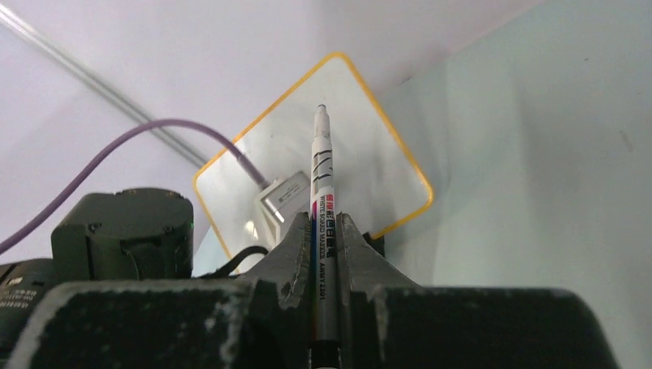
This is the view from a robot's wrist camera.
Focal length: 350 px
Of the surface at (354, 109) and the surface at (146, 271), nearest the camera position is the surface at (146, 271).
The distance between the camera and the surface at (70, 276) comes out to 7.5 inches.
Of the surface at (578, 227) and the surface at (460, 249), the one sitting further away is the surface at (460, 249).
The estimated distance from the surface at (70, 276) to the surface at (460, 249) is 11.8 inches.
